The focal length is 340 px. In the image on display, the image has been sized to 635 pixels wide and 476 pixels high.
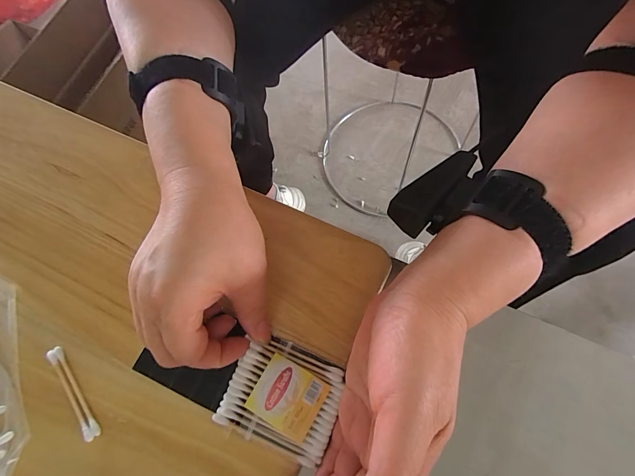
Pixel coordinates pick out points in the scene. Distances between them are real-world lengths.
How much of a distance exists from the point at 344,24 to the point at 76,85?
49.7 cm

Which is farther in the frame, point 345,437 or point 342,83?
point 342,83

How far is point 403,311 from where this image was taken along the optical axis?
17.3 centimetres

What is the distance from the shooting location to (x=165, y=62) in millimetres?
228

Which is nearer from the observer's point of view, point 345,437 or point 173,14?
point 345,437

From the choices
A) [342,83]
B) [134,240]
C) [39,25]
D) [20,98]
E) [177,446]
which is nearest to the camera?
[177,446]

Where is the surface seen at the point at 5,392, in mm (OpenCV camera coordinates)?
(-218, 108, 233)

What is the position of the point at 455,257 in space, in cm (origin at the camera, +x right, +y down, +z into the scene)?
(7.5, 1.1, 18.4)

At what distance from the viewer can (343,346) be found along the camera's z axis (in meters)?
0.233

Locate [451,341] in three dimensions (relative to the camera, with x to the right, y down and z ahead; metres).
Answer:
(0.066, 0.052, 0.166)

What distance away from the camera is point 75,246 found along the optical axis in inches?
10.85

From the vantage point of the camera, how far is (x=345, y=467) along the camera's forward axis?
19.3cm

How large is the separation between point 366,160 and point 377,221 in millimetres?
173

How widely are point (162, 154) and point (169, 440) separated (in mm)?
188

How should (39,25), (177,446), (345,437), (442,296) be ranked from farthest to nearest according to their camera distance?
1. (39,25)
2. (177,446)
3. (345,437)
4. (442,296)

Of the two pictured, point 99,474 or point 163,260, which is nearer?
point 163,260

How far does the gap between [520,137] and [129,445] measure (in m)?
0.336

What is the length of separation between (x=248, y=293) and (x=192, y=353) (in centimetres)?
4.7

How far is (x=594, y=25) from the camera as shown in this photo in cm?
30.8

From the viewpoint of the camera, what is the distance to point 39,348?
0.246 meters

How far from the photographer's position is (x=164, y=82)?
0.225 metres

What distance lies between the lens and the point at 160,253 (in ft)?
0.625
